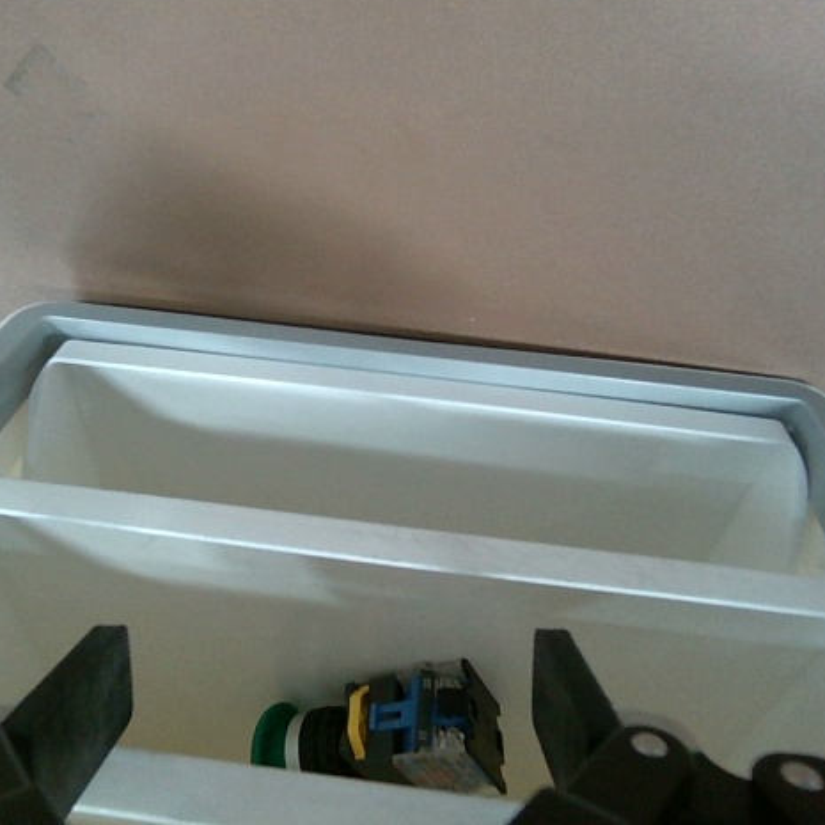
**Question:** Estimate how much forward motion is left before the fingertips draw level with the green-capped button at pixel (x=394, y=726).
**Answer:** About 42 millimetres, forward only.

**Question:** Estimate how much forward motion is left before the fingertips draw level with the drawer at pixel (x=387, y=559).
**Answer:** About 13 millimetres, forward only.

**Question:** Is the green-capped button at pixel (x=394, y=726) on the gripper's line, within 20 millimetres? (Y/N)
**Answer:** N

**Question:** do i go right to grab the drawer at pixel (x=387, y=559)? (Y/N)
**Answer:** Y

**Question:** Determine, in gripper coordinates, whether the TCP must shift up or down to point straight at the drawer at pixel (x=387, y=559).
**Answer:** The gripper should go up.

